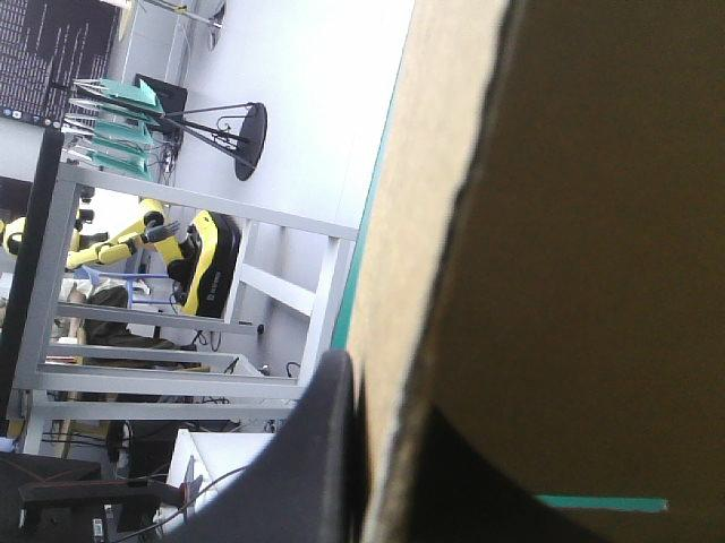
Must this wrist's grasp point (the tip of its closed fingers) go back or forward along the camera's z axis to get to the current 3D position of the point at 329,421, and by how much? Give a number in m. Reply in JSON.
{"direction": "back", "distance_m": 0.033}

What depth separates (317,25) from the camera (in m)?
2.385

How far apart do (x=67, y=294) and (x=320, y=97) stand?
4.926 feet

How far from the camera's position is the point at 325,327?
162.5cm

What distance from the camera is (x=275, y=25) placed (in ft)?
9.307

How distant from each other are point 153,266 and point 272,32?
1470 millimetres

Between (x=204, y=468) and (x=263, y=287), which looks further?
(x=263, y=287)

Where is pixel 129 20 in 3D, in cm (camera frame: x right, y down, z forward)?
(-141.3, -138.6, 351.9)

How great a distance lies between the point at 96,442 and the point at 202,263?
0.854m

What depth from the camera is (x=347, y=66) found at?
206.0cm

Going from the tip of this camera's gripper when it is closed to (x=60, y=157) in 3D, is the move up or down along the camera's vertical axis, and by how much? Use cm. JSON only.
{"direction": "up", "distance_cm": 21.2}

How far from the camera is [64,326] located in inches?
96.27

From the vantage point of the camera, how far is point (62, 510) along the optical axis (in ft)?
3.922

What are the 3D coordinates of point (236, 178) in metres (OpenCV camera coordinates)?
(-0.603, -0.325, 2.801)

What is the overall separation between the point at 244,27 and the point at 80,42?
40.38 inches

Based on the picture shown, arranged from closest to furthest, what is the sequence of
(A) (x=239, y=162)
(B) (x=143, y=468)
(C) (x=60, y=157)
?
(C) (x=60, y=157) < (B) (x=143, y=468) < (A) (x=239, y=162)

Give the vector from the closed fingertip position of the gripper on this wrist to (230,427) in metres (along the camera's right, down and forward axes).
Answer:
(-0.444, 0.616, 1.852)

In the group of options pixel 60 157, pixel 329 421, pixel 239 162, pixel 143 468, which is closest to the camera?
pixel 329 421

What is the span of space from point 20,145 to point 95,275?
113.0cm

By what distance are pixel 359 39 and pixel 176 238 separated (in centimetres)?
133.8

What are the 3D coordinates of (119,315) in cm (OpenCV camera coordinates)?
(-87.4, 26.7, 207.8)

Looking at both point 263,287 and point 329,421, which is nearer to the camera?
point 329,421

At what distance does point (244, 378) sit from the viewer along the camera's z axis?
1708 mm

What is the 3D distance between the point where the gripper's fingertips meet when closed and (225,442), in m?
1.374

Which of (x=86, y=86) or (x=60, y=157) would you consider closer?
(x=60, y=157)

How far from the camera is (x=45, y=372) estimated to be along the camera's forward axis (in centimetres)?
134.8

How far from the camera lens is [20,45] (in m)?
3.304
